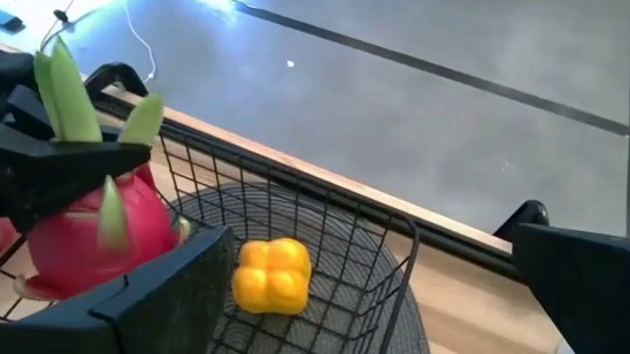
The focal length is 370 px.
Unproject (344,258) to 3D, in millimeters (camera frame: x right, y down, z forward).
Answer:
(32, 87, 399)

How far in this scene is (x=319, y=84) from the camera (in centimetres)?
174.8

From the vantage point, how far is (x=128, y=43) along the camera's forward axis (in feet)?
6.31

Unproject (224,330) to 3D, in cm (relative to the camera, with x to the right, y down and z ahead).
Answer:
(-8.9, 15.2, 37.5)

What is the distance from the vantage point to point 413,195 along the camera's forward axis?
140.9cm

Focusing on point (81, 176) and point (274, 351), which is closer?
point (81, 176)

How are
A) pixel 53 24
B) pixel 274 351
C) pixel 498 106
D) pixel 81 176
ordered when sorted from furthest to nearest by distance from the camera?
pixel 53 24, pixel 498 106, pixel 274 351, pixel 81 176

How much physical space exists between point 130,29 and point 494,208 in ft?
6.42

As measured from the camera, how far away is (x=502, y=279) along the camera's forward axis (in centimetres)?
40.0

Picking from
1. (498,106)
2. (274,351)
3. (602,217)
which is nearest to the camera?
(274,351)

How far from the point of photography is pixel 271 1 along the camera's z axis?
2.11 m

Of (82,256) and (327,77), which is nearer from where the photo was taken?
(82,256)

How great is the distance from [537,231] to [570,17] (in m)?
2.62

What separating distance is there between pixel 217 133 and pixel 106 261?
0.883 feet

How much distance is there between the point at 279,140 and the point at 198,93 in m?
0.47

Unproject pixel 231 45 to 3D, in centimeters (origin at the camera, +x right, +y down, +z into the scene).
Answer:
(-41.5, -66.3, 190.6)

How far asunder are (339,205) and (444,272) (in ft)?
0.46

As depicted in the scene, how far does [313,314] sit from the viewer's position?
0.38 meters

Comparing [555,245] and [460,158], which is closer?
[555,245]

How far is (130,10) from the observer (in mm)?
2069

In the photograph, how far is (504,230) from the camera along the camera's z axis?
0.44 metres

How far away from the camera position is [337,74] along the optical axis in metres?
1.79

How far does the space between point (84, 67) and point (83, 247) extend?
191.5 centimetres
